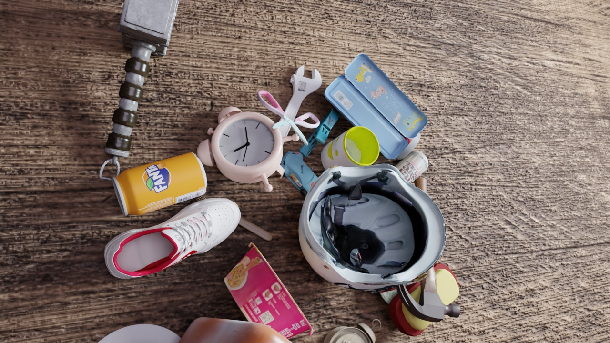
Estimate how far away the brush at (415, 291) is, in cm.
88.9
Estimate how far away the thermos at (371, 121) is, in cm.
97.6
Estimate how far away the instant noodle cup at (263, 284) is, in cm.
73.9
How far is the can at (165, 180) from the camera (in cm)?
74.9
